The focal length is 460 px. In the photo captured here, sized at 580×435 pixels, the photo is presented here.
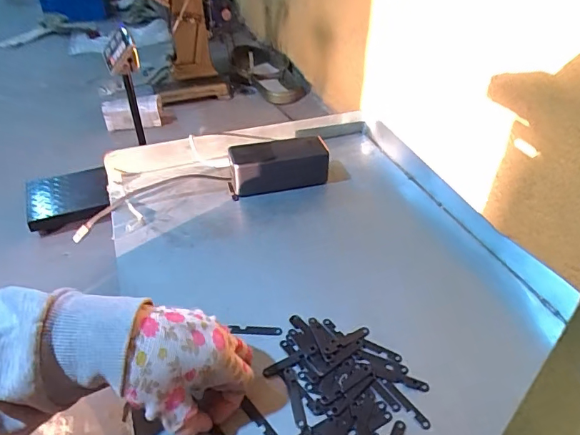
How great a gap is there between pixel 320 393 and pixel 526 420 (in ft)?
0.972

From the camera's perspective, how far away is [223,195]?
60.8 centimetres

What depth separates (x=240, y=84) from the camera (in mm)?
2649

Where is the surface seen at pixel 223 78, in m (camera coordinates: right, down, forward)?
(-0.378, -0.787, 2.587)

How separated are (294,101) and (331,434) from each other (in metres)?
2.461

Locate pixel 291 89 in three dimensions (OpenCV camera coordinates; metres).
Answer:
(0.011, -0.756, 2.694)

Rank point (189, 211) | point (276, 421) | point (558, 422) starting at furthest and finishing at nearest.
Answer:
point (189, 211), point (276, 421), point (558, 422)

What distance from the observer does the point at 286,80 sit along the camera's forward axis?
2721 millimetres

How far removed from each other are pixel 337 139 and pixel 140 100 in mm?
1834

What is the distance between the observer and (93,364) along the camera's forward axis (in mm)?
297

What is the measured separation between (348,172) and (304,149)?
0.071 m

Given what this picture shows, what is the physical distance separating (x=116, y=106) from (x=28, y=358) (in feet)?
7.091

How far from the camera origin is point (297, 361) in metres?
0.397

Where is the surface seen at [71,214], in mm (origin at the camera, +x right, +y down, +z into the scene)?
(-825, -12, 1727)

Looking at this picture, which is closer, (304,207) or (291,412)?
(291,412)

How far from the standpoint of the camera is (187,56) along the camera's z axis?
2.455 meters

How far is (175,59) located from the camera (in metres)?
2.590

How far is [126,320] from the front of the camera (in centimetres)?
30.9

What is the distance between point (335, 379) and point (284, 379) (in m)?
0.043

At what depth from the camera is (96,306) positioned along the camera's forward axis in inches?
12.45

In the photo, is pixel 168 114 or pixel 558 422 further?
pixel 168 114

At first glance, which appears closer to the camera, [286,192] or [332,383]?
[332,383]

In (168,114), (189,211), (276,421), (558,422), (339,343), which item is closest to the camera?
(558,422)
